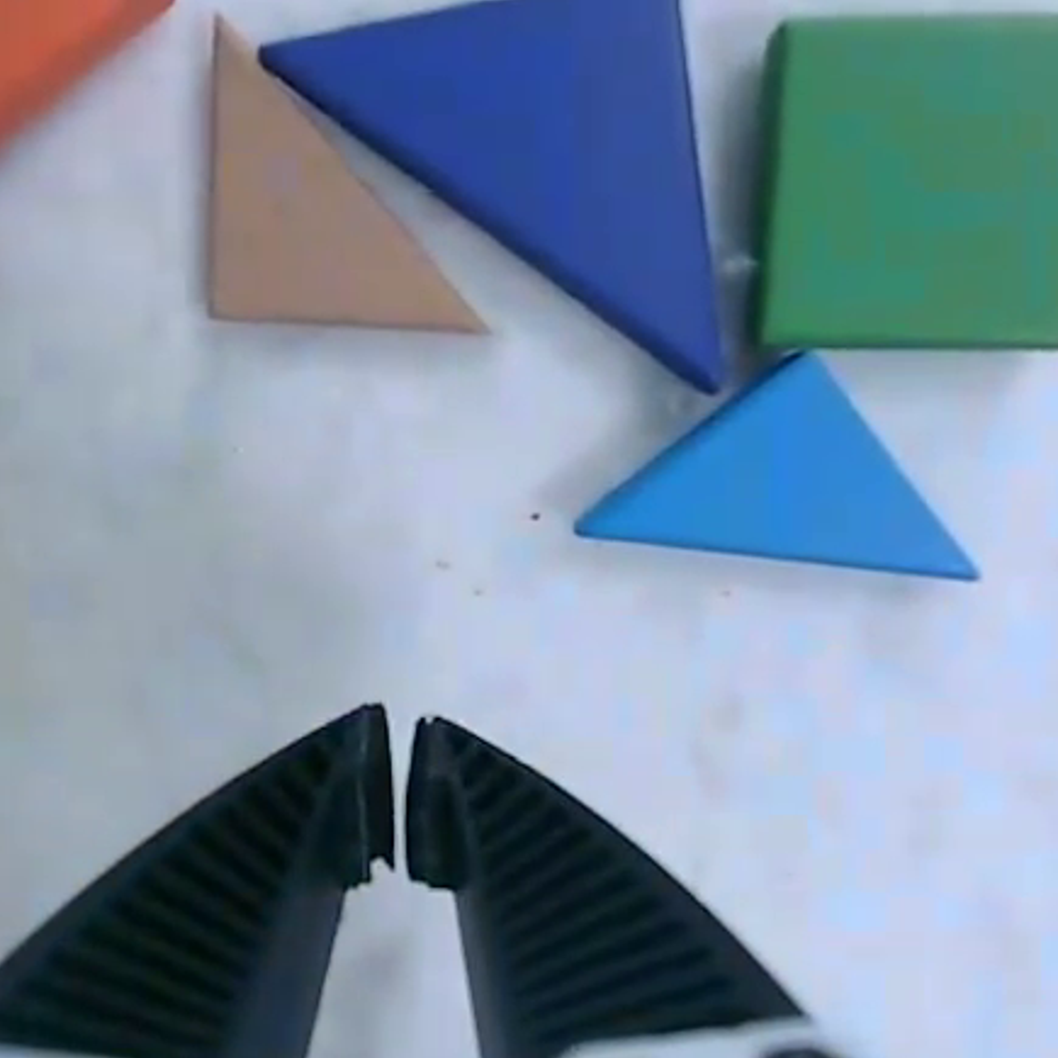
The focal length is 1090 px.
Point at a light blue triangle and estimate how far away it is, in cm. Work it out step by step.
Position in the image: (784, 477)
Opposite edges: (777, 559), (800, 356)
Apparent span = sqrt((800 - 777)^2 + (559 - 356)^2) = 204 px
True span ≈ 2.4 cm
Distance = focal length * true span / apparent span = 1090 * 2.4 / 204 = 12.8 cm
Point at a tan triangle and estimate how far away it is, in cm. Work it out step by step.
Position in the image: (307, 246)
Opposite edges: (209, 297), (353, 174)
Apparent span = sqrt((353 - 209)^2 + (297 - 174)^2) = 189 px
True span ≈ 2.3 cm
Distance = focal length * true span / apparent span = 1090 * 2.3 / 189 = 13.3 cm
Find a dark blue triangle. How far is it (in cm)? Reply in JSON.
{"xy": [541, 113], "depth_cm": 12.5}
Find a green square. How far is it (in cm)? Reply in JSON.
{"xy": [935, 144], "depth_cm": 12.1}
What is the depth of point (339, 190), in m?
0.13
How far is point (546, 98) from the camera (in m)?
0.12
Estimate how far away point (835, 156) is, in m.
0.12
